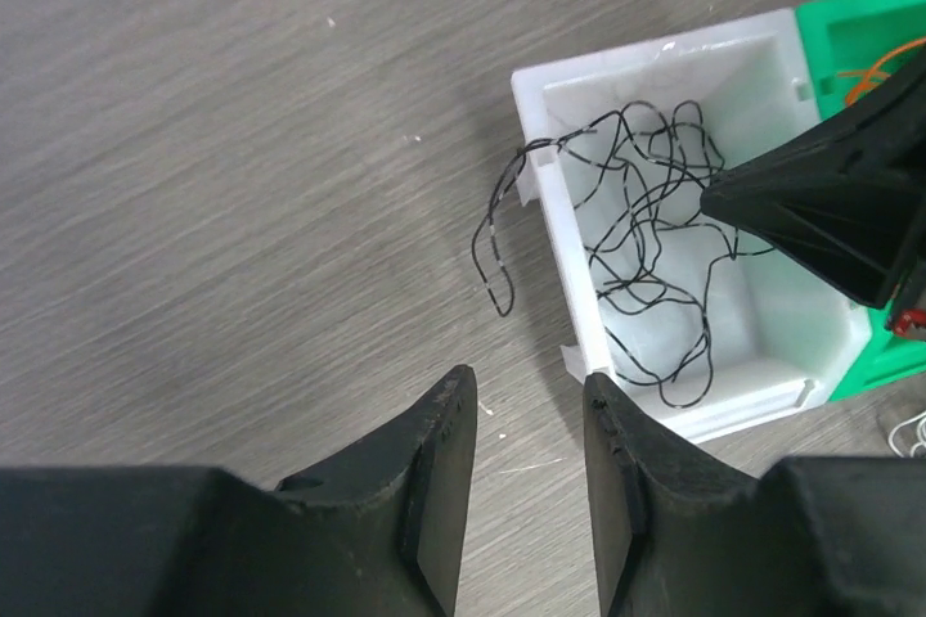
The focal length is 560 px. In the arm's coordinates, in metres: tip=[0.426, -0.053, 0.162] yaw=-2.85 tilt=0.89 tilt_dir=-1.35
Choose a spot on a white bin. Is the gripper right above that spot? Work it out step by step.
White bin: pixel (791, 330)
Where the gripper would land: (507, 350)
Gap right in the image: about 0.139 m
Gap up in the image: about 0.011 m
Image right, in the arm's axes = (cos(yaw), sin(yaw)) = (cos(-2.85), sin(-2.85)) = (-0.958, -0.287)
Image up, in the arm's axes = (-sin(yaw), cos(yaw)) = (0.287, -0.958)
Move = gap right * image right + gap up * image up = 0.139 * (-0.958, -0.287) + 0.011 * (0.287, -0.958) = (-0.130, -0.050) m
Goal = tip + move = (0.426, -0.053) + (-0.130, -0.050) = (0.296, -0.103) m
Distance to move = sqrt((-0.130)^2 + (-0.050)^2) = 0.139 m
Lined up (within 0.02 m)? 0.139 >= 0.02, so no
